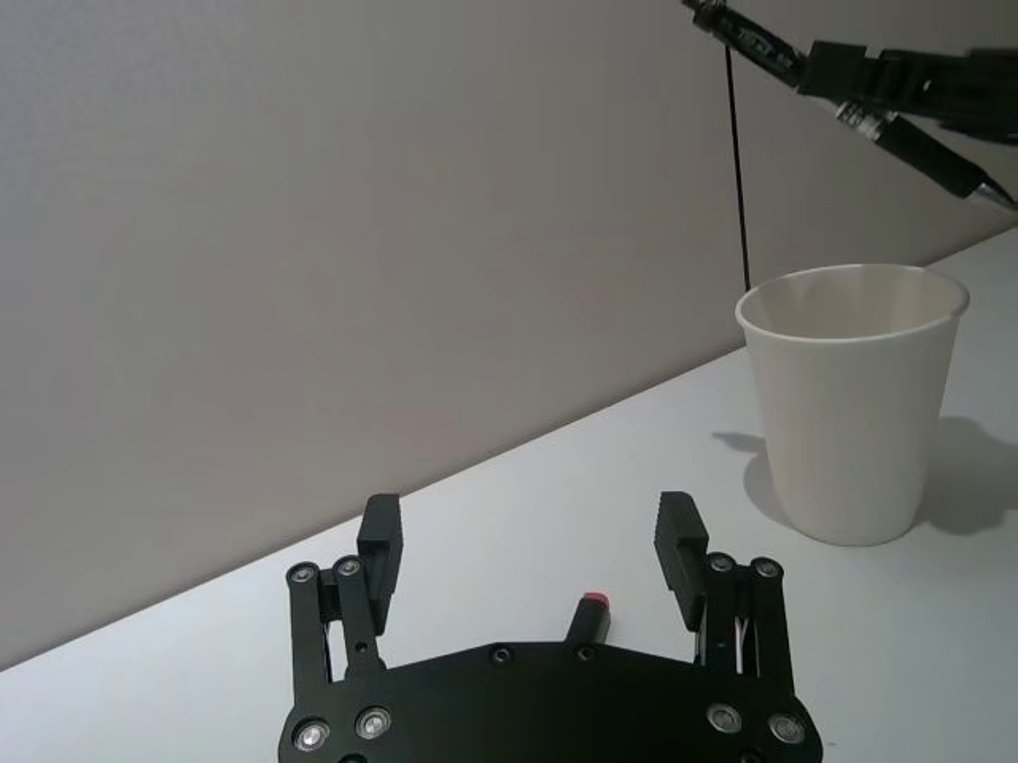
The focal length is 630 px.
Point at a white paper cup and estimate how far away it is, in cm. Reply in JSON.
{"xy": [850, 342], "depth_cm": 23.1}
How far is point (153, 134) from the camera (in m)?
0.31
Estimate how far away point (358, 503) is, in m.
0.42
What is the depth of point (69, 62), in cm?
28.6
